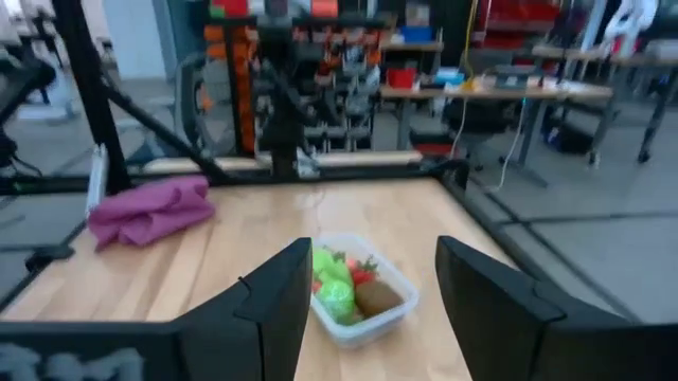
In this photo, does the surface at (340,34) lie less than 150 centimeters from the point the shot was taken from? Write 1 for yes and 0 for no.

0

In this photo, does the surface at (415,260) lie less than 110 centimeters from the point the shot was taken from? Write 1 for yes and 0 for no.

1

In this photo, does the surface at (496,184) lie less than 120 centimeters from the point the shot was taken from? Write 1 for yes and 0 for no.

0

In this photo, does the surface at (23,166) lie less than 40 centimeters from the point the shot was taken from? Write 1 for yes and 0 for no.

0

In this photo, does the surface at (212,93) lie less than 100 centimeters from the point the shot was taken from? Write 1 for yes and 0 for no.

0

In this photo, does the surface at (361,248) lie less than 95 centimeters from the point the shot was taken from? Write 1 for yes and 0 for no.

1

